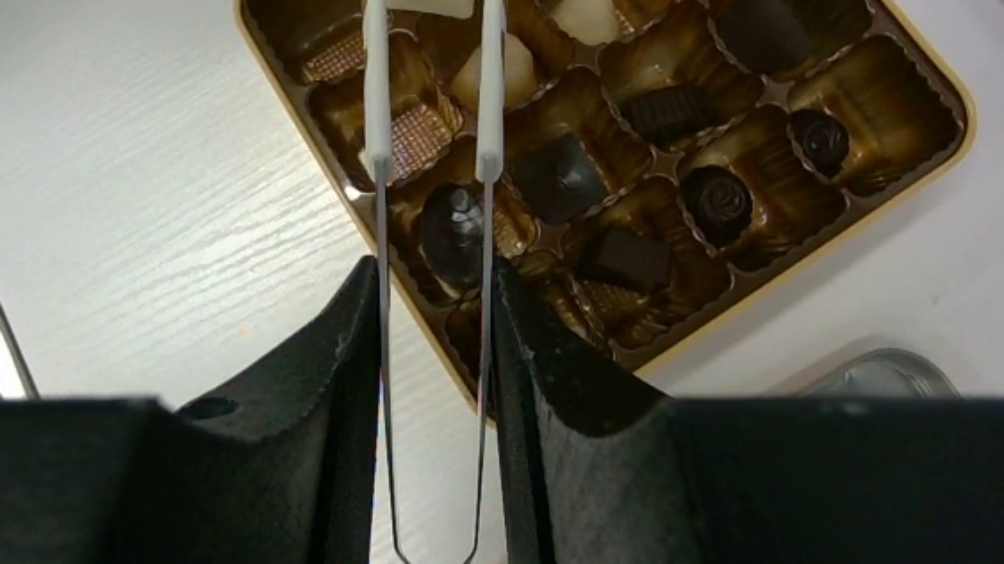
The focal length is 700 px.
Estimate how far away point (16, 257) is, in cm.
28.1
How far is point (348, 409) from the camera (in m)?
0.086
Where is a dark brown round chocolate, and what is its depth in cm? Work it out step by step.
Pixel: (819, 134)
Endpoints: (801, 111), (841, 162)
Span in pixels = √((841 - 801)² + (162 - 111)²) = 65 px
True span ≈ 2.3 cm
Depth = focal length · true span / span in pixels = 700 · 2.3 / 65 = 24.8 cm
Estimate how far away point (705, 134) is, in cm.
22.5
